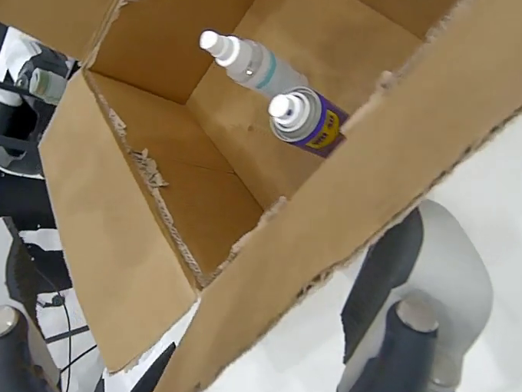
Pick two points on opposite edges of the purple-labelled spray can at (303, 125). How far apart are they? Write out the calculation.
Physical size ≈ 4.5 cm
Edges: (295, 146), (317, 92)
Apparent size = √((317 − 295)² + (146 − 92)²) = 58 px
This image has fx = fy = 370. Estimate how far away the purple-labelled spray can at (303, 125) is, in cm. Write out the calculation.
Depth = focal length × physical size ÷ apparent size = 370 × 4.5 ÷ 58 = 28.7 cm
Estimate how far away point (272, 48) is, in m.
0.429
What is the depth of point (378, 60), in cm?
34.1
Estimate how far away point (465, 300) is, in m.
0.075
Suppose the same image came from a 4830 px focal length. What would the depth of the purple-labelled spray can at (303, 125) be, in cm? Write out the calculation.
Depth = focal length × physical size ÷ apparent size = 4830 × 4.5 ÷ 58 = 374.7 cm
